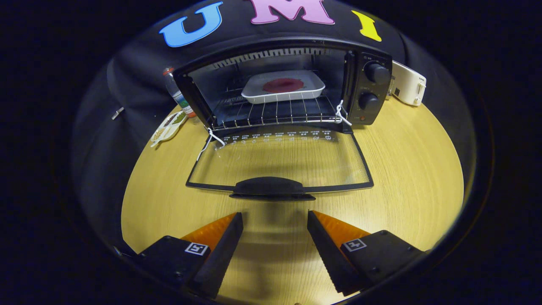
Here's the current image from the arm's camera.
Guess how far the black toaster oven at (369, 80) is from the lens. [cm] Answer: Roughly 14.1 cm from the viewpoint.
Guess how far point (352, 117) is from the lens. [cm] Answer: Roughly 22.3 cm from the viewpoint.
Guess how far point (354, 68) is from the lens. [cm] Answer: Roughly 13.4 cm from the viewpoint.
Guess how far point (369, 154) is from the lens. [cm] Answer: Roughly 21.0 cm from the viewpoint.
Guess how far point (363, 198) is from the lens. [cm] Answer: Roughly 17.0 cm from the viewpoint.
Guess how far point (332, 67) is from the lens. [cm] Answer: Roughly 19.7 cm from the viewpoint.
